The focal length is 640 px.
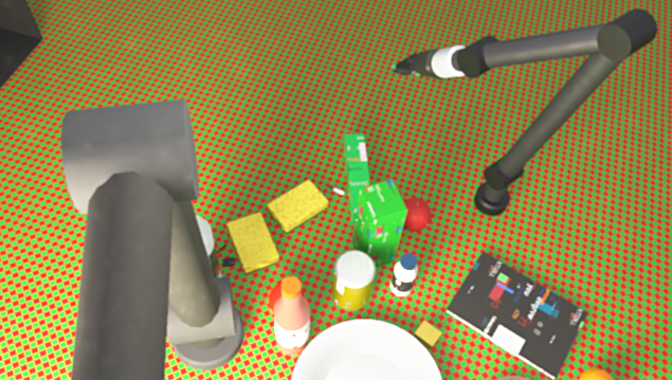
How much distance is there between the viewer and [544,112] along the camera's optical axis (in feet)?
3.497

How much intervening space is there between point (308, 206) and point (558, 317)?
531 mm

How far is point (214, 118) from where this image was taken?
1.459 metres

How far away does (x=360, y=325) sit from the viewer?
1.175 meters

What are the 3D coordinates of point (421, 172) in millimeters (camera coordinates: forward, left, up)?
(1401, -189, 40)

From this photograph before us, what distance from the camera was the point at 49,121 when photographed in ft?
4.697

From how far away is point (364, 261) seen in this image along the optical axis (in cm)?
114.8

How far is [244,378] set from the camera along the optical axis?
1.133 meters

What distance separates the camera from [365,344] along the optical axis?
116.9 cm

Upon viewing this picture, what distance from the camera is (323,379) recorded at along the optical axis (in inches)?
44.60

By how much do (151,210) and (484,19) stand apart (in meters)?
1.346

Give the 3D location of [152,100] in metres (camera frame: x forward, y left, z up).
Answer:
(1.480, 0.427, 0.210)

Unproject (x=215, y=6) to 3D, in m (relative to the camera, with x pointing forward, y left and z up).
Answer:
(1.669, 0.318, 0.483)

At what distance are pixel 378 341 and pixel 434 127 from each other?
1.777ft

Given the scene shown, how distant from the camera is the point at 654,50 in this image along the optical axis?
1.654 metres

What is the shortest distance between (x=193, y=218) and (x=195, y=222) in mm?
16
